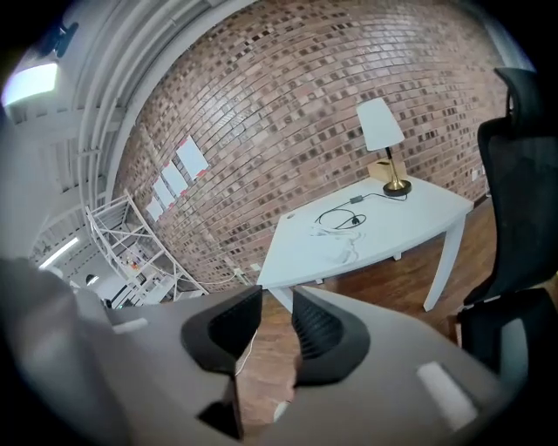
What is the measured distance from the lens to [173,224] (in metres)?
1.231

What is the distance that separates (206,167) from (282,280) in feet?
3.101

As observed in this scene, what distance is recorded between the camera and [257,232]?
106.4cm

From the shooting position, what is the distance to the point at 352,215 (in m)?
0.501

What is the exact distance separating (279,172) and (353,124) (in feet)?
1.790

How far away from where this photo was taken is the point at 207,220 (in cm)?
111.2

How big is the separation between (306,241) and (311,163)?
50.9 centimetres

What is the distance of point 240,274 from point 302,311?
1.441 metres

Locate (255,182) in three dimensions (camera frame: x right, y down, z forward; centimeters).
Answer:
(-15.9, -26.7, 88.1)

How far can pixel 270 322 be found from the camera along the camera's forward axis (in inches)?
40.46

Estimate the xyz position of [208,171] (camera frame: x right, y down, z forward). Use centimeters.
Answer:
(-52.3, -37.8, 89.4)

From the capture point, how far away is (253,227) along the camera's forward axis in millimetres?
1052

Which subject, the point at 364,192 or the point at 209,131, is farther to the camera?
the point at 209,131

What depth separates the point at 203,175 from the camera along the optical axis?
916 millimetres

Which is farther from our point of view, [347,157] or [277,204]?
[277,204]

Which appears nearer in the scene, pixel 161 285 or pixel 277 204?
pixel 277 204

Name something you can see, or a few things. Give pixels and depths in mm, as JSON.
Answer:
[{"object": "lamp", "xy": [380, 126], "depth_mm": 334}]

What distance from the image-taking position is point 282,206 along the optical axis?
36.41 inches
